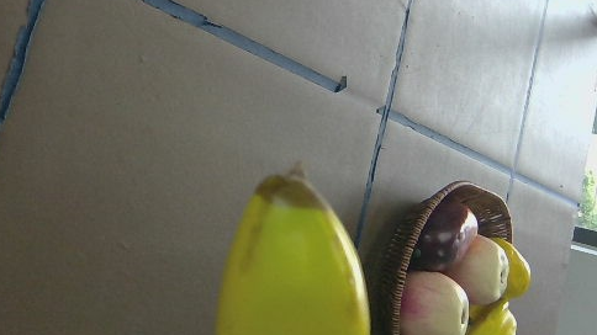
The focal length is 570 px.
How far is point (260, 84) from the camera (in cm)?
46.7
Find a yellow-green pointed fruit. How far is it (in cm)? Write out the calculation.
Location: (294, 307)
Edges: (225, 274), (362, 274)
Apparent size = 362 - 225 = 137 px
Physical size ≈ 3.3 cm
Depth = focal length · physical size / apparent size = 570 · 3.3 / 137 = 13.7 cm
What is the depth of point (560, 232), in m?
1.088
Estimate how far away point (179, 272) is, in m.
0.423
